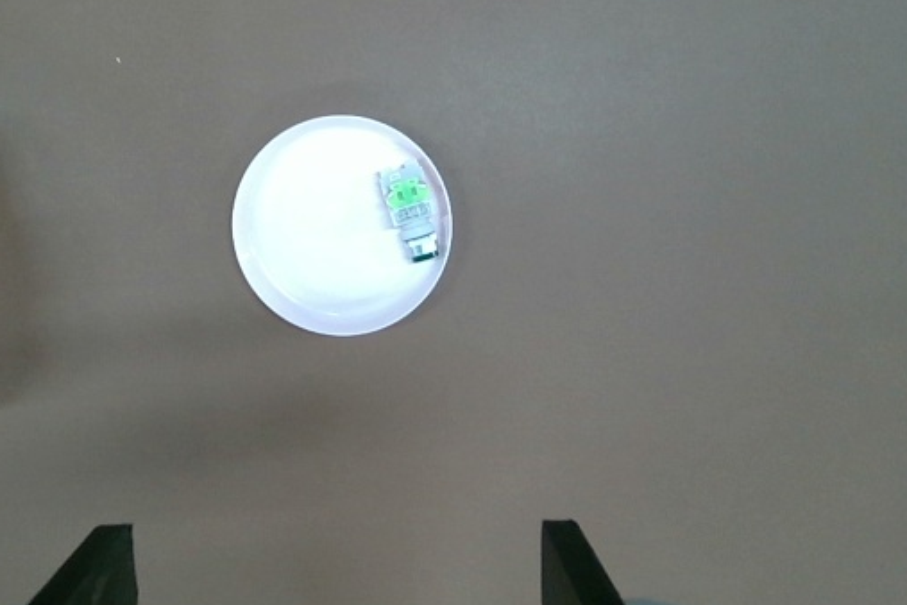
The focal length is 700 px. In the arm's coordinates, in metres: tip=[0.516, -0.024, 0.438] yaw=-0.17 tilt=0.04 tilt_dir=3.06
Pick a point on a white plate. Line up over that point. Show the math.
White plate: at (299, 235)
Going straight down, the gripper lands at: (385, 292)
Gap right in the image ≈ -0.073 m
Gap up in the image ≈ 0.049 m
Image right, in the arm's axes = (cos(yaw), sin(yaw)) = (cos(-0.17), sin(-0.17)) = (0.986, -0.169)
Image up, in the arm's axes = (-sin(yaw), cos(yaw)) = (0.169, 0.986)
Move = gap right · image right + gap up · image up = -0.073 · (0.986, -0.169) + 0.049 · (0.169, 0.986) = (-0.064, 0.061) m
New position = tip + move = (0.516, -0.024) + (-0.064, 0.061) = (0.452, 0.037) m
Distance to move = √((-0.064)² + 0.061²) = 0.088 m
Lined up before moving (within 0.02 m)? 0.088 ≥ 0.02, so no
